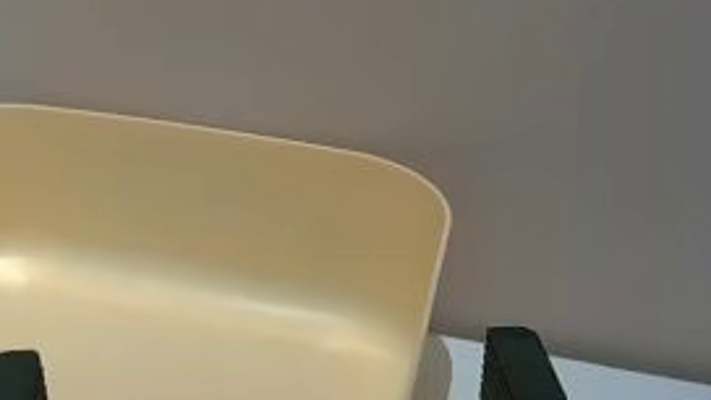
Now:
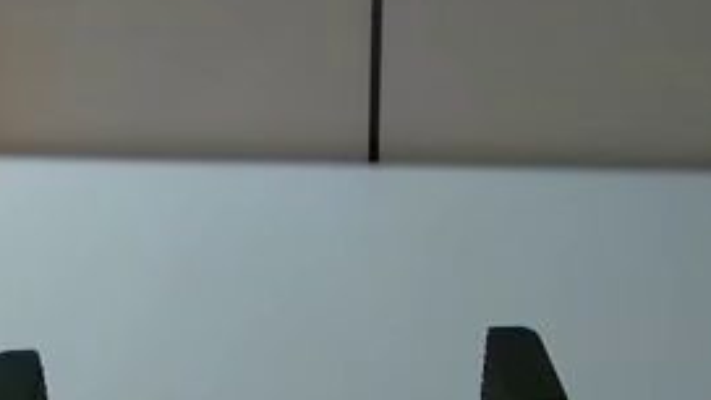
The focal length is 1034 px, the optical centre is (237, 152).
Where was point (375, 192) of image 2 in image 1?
out of view
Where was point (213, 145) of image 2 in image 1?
[697, 364]
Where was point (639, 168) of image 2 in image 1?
out of view
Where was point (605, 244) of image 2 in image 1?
out of view
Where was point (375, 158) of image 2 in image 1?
out of view
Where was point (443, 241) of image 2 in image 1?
out of view
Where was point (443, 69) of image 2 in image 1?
out of view
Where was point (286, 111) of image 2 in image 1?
out of view
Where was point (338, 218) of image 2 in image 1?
out of view
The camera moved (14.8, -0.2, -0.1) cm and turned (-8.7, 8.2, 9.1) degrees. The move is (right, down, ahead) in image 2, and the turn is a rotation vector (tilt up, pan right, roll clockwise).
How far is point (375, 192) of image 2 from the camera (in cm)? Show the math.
Same point in image 1: out of view, so can't triangulate
Estimated depth ≈ 43.0 cm
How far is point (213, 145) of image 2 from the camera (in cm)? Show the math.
Same point in image 1: (697, 364)
Lens distortion: small
Without the rotation = (697, 364) rotated by (8.7, -8.2, -9.1) degrees = (538, 139)
Disparity in x = 538 - 213 = 325 px
Pixels from centre = 538 - 237 = 301 px
Depth = (focal length × move right - pixels from centre × move ahead) / disparity = (1034 × 14.8 - 301 × (-0.1)) / 325 = (15303.2 - (-30.1)) / 325 = 15333.3 / 325 = 47.2 cm
